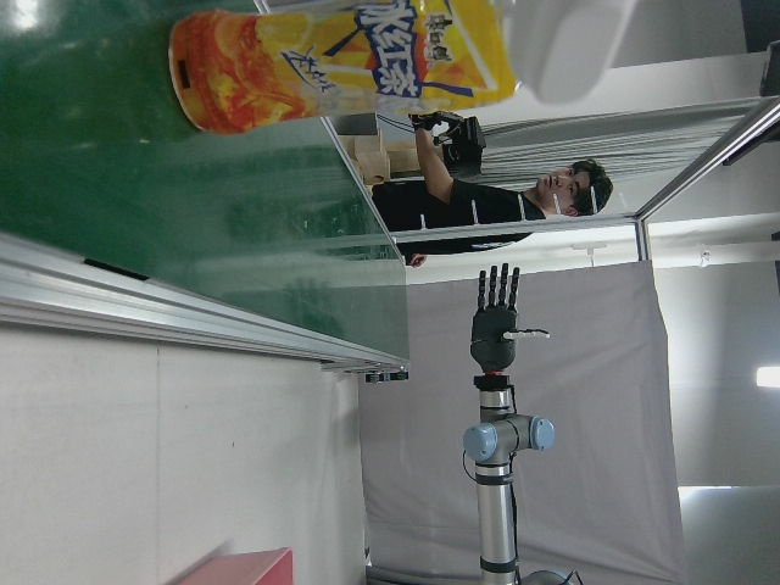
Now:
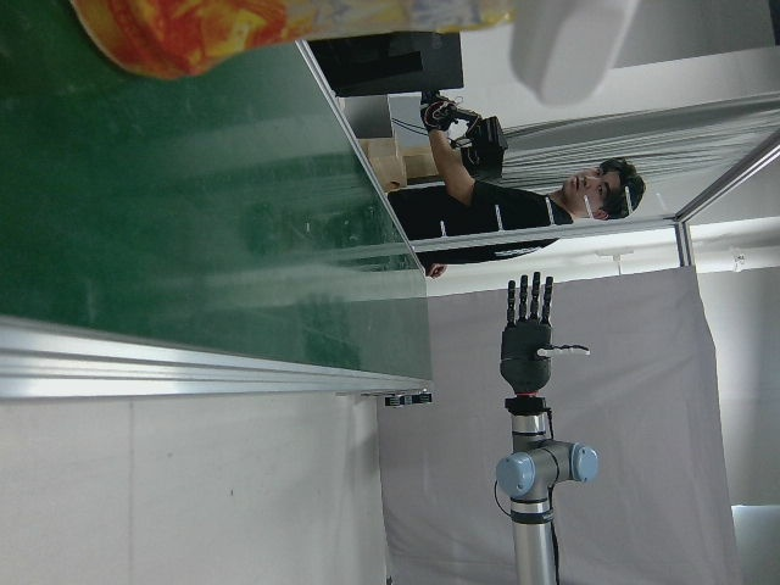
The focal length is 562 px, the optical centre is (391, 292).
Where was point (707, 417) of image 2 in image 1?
[658, 398]
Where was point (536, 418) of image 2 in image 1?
[501, 394]
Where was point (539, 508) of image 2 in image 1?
[500, 472]
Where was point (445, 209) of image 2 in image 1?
[425, 202]
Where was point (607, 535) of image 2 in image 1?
[565, 503]
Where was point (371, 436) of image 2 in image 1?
[352, 412]
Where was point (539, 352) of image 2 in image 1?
[505, 335]
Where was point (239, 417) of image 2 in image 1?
[239, 382]
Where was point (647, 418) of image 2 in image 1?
[604, 398]
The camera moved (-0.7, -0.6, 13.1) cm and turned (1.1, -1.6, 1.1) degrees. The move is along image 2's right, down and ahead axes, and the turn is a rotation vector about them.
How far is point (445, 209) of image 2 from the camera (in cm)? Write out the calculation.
Match in image 1: (425, 202)
Lens distortion: small
Without the rotation = (425, 202) rotated by (-1.1, 1.6, -1.1) degrees = (439, 212)
Disparity in x = 439 − 445 = -6 px, too small to triangulate
Estimated depth ≈ 198.2 cm
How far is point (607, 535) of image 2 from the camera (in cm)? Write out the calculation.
Match in image 1: (565, 503)
Lens distortion: small
Without the rotation = (565, 503) rotated by (-1.1, 1.6, -1.1) degrees = (588, 514)
Disparity in y = 514 − 535 = -21 px
Pixels from centre = 514 − 292 = 222 px
Depth = (focal length × move down − pixels from centre × move ahead) ÷ disparity = (562 × (-0.6) − 222 × 13.1) ÷ (-21) = (-337.2 − 2908.2) ÷ (-21) = -3245.4 ÷ (-21) = 154.5 cm
